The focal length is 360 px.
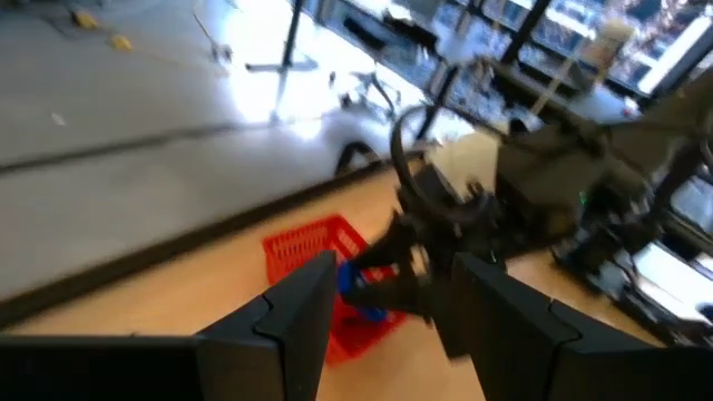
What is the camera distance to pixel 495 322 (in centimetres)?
7.7

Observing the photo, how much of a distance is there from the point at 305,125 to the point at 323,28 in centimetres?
198.9

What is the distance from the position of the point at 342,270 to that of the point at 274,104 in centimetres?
232.6

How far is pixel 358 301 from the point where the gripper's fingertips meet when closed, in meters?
0.219

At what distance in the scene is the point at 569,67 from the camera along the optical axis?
3.704ft

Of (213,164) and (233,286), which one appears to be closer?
(233,286)

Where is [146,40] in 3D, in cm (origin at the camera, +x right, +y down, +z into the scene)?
(-148.3, -113.8, 248.1)

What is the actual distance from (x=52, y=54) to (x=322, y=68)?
188.6cm

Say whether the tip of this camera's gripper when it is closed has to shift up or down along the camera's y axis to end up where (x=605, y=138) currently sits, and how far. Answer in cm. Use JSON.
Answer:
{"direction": "up", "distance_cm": 6.3}

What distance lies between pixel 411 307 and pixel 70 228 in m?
1.447

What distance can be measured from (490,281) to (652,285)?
31.29 inches

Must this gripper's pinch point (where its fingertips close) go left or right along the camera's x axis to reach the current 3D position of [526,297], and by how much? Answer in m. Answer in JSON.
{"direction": "right", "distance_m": 0.024}

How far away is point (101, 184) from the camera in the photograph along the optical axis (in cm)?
146.3

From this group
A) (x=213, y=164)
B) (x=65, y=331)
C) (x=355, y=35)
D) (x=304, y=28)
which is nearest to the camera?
(x=65, y=331)

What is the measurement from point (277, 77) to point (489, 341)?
2.984 m

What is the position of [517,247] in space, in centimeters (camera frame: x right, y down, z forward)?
(12.9, 3.6, 29.4)

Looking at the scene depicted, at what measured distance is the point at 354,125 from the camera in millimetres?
2661

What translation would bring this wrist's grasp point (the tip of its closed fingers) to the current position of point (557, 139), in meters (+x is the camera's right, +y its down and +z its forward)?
(0.128, -0.064, 0.140)

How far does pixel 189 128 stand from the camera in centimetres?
194.2

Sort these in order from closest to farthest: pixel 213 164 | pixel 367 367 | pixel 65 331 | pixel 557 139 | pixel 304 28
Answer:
pixel 557 139 → pixel 65 331 → pixel 367 367 → pixel 213 164 → pixel 304 28

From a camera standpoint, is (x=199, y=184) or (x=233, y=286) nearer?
(x=233, y=286)

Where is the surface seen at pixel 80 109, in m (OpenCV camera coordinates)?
(-1.366, -0.463, 1.745)

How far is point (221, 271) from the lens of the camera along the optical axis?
0.394 m

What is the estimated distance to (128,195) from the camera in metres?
1.466

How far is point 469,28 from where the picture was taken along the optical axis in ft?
10.518

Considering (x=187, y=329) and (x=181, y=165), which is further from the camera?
(x=181, y=165)

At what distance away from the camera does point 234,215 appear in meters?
0.438
